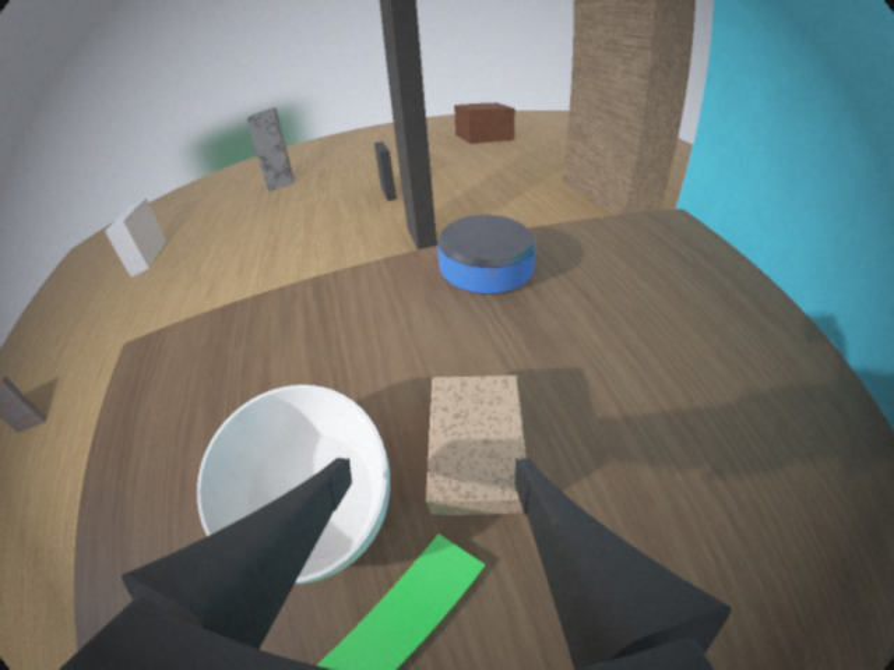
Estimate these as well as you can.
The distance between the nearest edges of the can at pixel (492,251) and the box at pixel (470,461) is 10.0 cm.
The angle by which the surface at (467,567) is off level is 0°.
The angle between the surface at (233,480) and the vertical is 33°.
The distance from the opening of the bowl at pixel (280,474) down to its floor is 3.2 cm.
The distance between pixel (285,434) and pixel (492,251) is 20.0 cm.
